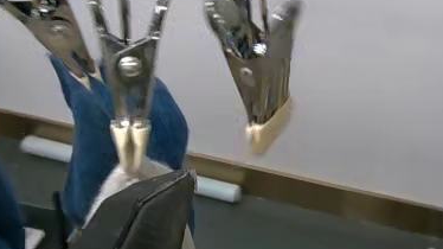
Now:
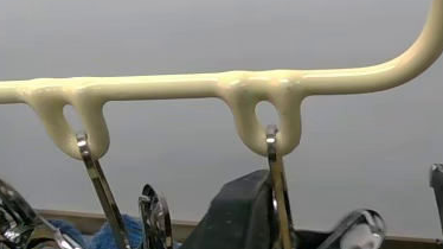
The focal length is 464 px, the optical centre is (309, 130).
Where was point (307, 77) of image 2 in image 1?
moved
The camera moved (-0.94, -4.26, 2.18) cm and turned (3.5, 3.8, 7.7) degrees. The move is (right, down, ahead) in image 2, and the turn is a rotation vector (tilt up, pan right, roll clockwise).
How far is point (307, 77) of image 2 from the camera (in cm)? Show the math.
Match in image 1: it moved, so can't triangulate
Depth ≈ 11.9 cm
